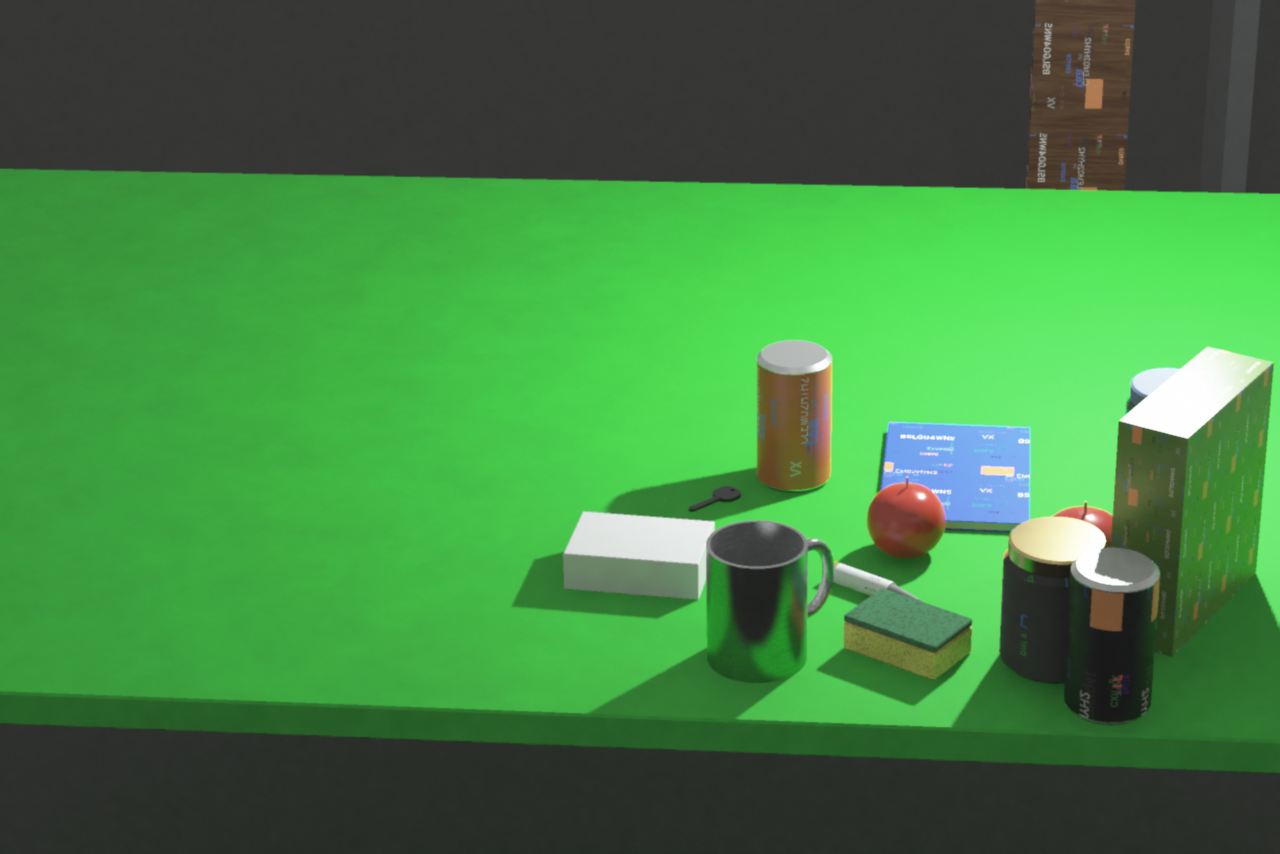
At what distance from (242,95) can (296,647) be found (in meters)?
3.593

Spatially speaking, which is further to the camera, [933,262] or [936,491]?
[933,262]

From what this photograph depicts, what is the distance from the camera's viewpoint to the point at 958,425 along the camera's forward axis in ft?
8.617

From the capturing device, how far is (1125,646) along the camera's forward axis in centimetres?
214.3

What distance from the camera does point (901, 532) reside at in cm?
238.6

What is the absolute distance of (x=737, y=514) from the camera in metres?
2.498

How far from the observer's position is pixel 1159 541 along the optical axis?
2.231 metres

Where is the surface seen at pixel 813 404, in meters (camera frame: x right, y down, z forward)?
(0.151, -0.020, 2.494)

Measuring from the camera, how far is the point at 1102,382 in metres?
2.727

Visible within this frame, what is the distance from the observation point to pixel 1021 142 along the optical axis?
214.02 inches

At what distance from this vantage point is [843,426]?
2.651 metres

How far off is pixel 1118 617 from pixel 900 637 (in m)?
0.190

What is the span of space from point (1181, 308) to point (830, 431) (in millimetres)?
530

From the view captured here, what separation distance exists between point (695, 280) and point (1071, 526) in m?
0.818

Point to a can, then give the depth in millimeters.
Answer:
[793, 416], 2495 millimeters

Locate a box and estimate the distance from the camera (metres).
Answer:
(637,555), 2.363 metres

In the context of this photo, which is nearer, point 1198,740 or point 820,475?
point 1198,740

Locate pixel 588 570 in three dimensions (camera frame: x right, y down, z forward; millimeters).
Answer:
(-43, 119, 2370)

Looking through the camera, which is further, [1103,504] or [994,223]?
[994,223]
